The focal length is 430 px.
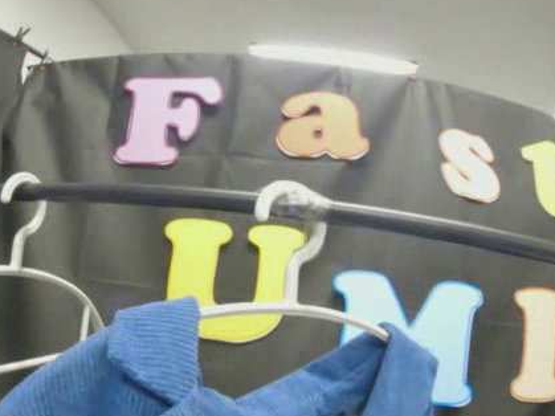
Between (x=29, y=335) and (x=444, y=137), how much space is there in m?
1.384

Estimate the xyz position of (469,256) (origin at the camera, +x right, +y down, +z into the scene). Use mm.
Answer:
(530, 107, 1067)

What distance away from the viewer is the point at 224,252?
1078 millimetres

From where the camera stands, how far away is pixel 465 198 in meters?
1.176

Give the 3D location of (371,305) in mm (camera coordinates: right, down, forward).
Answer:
(244, 258, 1024)

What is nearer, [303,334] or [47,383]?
[47,383]

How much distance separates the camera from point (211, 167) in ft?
4.017

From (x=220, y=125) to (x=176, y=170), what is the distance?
0.216m

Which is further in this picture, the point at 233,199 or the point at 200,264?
the point at 200,264

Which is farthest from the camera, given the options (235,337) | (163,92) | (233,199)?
(163,92)

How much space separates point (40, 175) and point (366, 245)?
37.83 inches

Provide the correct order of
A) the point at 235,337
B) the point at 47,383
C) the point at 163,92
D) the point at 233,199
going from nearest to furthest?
the point at 47,383 → the point at 233,199 → the point at 235,337 → the point at 163,92

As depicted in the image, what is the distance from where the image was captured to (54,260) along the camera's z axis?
1.025m

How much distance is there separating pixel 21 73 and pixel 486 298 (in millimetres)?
1708

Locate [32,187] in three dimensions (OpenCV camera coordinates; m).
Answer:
(-0.228, -0.033, 0.357)

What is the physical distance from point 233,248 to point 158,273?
209mm

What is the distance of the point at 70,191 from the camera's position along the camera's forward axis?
359 millimetres

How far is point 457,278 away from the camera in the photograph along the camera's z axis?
41.27 inches

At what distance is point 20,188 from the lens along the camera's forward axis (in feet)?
1.154

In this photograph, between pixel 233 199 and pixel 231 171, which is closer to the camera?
pixel 233 199

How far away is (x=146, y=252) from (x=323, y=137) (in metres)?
0.653

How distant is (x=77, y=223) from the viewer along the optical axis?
1077 millimetres

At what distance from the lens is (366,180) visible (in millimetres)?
1213
